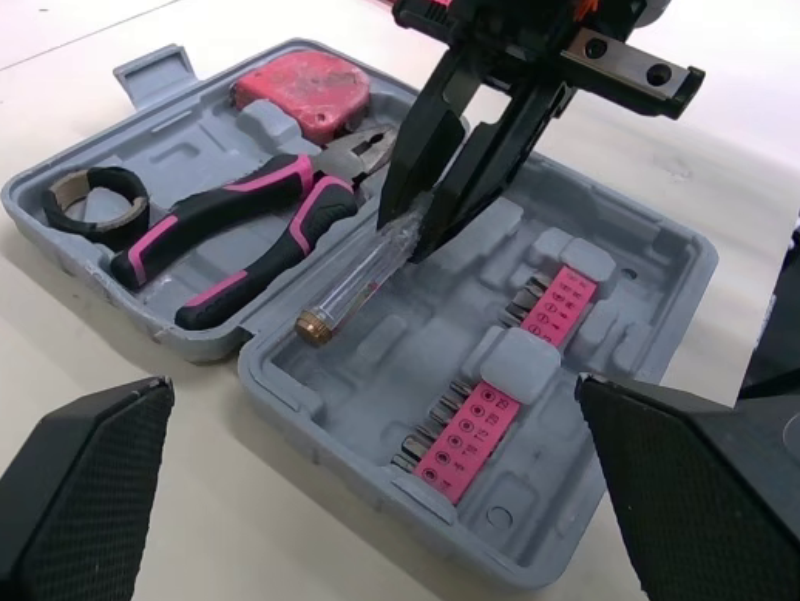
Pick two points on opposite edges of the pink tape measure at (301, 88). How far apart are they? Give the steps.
Physical size ≈ 6.1 cm
Endpoints: (256, 68), (363, 116)
Size in the image = √((363 − 256)² + (116 − 68)²) = 117 px
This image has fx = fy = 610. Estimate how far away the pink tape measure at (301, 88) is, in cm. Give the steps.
Depth = focal length × physical size ÷ size in the image = 610 × 6.1 ÷ 117 = 31.8 cm
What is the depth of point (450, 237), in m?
0.215
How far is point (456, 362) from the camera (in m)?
0.220
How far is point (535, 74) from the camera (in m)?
0.192
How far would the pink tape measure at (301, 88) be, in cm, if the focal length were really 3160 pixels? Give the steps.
Depth = focal length × physical size ÷ size in the image = 3160 × 6.1 ÷ 117 = 164.8 cm
